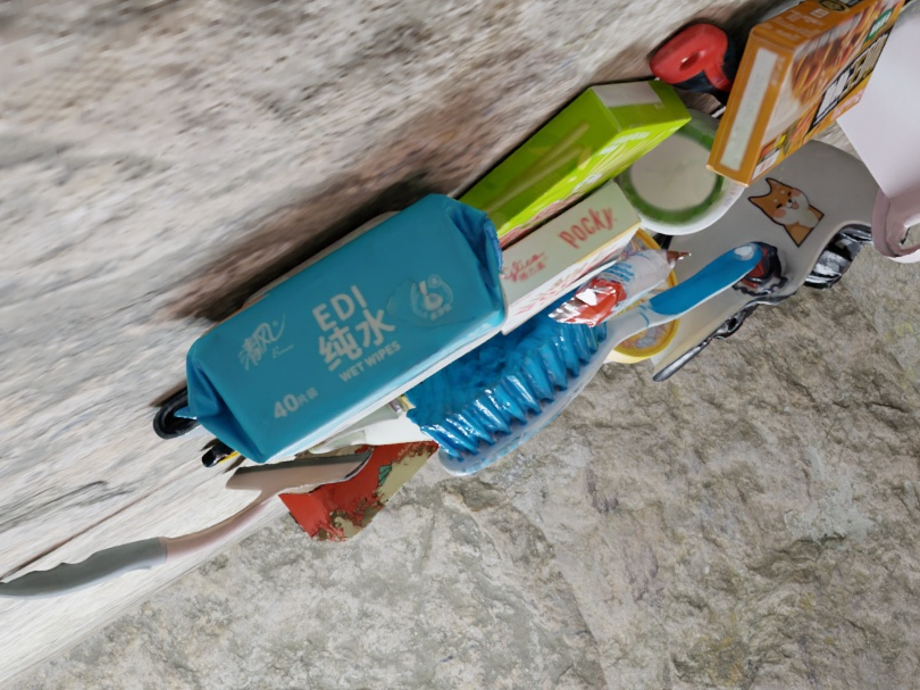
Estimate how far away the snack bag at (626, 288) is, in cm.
61.7
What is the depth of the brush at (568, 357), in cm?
72.2
